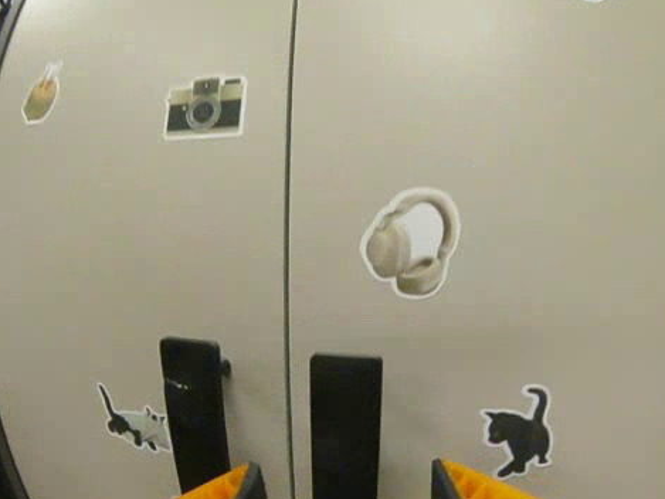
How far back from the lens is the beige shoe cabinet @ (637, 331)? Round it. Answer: Roughly 0.19 m from the viewpoint.
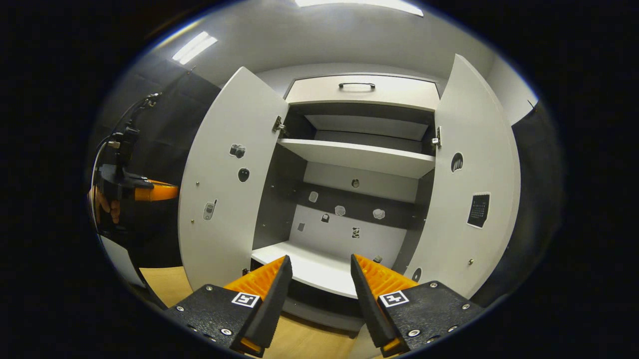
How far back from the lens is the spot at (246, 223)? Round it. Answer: Roughly 0.45 m from the viewpoint.
